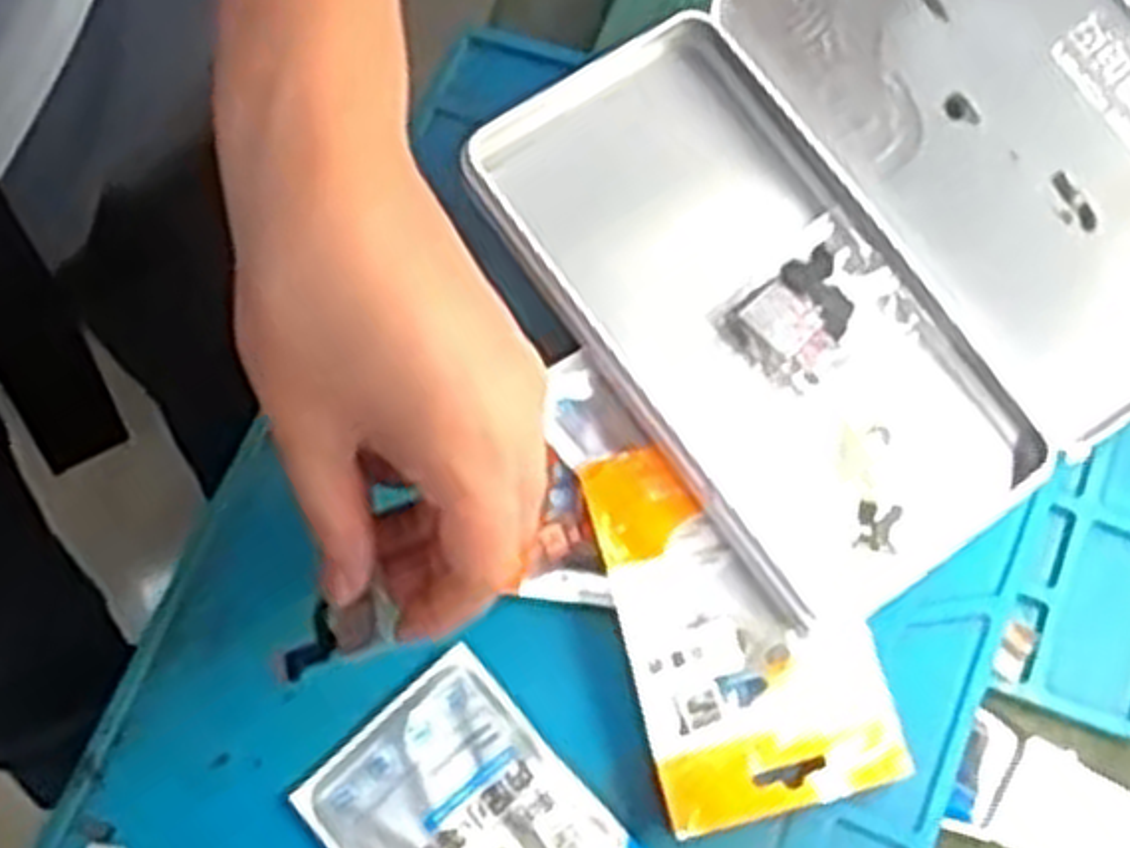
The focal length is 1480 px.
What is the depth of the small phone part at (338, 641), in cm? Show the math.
Edge pixels: (280, 654), (396, 606)
Real size: about 3.7 cm
Size in the image = sqrt((396 - 280)^2 + (654 - 606)^2) = 126 px
Depth = focal length * real size / size in the image = 1480 * 3.7 / 126 = 43.5 cm
